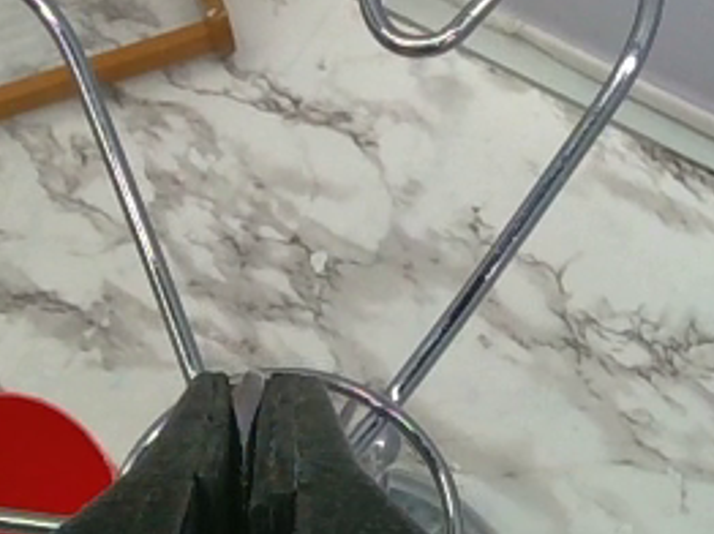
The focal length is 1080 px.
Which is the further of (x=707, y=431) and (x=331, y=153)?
(x=331, y=153)

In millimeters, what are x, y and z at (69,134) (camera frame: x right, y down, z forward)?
(-155, -71, 570)

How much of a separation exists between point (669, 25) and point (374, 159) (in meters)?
0.161

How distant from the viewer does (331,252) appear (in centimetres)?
54.0

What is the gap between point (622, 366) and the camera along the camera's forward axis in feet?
1.689

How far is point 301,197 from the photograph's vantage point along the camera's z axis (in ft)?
1.815

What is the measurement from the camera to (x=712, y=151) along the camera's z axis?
55.9 cm

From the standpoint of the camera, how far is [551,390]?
0.511m

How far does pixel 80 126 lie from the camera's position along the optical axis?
572mm

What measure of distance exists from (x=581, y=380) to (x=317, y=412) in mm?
404

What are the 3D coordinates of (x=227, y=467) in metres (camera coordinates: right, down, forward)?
(-0.013, 0.020, 0.110)

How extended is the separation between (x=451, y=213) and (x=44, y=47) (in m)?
0.246

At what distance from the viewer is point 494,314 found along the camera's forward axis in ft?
1.727

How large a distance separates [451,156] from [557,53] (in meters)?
0.087

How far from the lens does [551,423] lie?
50.4cm

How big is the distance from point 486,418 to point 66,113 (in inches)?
10.85

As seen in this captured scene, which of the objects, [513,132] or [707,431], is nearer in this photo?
[707,431]

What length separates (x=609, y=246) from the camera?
1.769 feet

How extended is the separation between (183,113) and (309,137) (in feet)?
0.229

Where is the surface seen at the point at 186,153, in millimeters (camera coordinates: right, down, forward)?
(-90, -60, 564)
